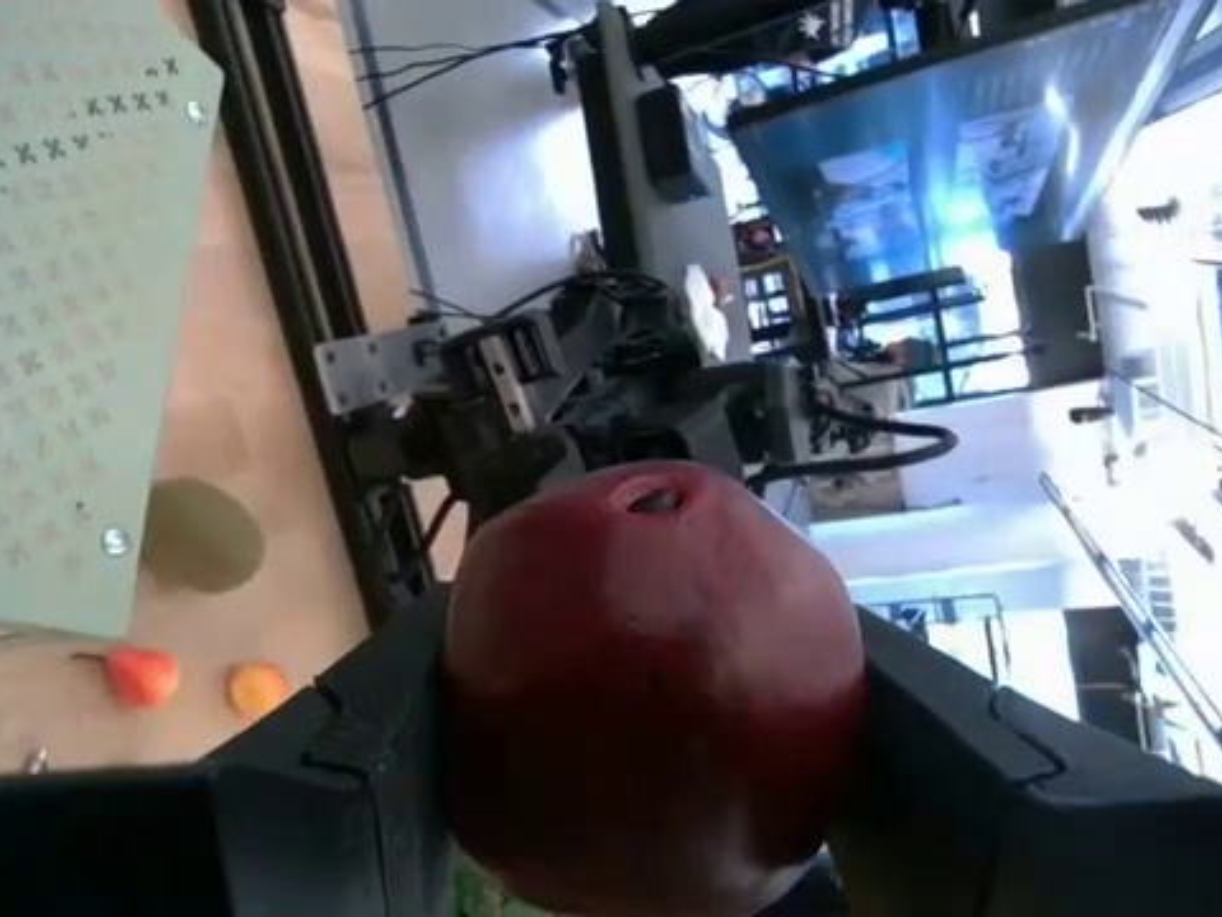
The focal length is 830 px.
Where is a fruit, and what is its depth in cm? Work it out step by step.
Position in the image: (655, 689)
Edge pixels: (446, 689), (864, 689)
Apparent span = 864 - 446 = 418 px
Physical span ≈ 4.0 cm
Depth = focal length × physical span / apparent span = 830 × 4.0 / 418 = 7.9 cm
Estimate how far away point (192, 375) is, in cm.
49.5
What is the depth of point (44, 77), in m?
0.262
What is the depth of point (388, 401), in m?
0.635
